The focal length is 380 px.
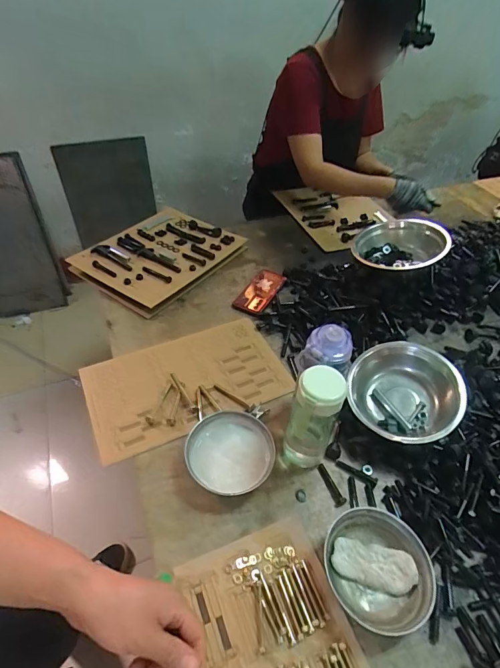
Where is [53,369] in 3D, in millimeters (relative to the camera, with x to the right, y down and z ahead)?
(-910, 162, 1766)

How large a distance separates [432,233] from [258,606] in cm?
89.9

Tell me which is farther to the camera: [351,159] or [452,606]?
[351,159]

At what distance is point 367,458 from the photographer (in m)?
0.678

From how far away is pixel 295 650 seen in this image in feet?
1.599

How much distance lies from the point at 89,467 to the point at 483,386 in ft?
4.419

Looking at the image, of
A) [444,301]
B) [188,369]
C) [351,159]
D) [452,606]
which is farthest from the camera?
[351,159]

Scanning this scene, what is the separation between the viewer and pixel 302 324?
90.6 centimetres

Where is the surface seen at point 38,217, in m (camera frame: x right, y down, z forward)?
(-0.999, -0.547, 1.803)

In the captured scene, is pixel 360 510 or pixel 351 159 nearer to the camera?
pixel 360 510

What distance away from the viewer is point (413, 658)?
0.497 meters

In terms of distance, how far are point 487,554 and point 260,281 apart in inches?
29.19

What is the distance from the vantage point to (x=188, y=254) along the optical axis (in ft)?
3.544

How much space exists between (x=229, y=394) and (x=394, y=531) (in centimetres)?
36.8

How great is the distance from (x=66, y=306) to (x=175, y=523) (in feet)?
5.594

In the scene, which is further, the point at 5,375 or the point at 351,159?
the point at 5,375

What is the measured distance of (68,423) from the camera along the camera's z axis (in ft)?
5.050

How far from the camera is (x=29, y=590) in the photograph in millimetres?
329

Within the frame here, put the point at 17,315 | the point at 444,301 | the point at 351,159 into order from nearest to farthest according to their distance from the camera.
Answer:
1. the point at 444,301
2. the point at 351,159
3. the point at 17,315

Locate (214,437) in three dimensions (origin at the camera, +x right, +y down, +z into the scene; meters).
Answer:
(-0.062, 0.181, 0.670)

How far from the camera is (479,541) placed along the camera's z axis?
23.21 inches

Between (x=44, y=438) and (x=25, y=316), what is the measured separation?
28.70 inches

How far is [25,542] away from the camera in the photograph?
336 mm
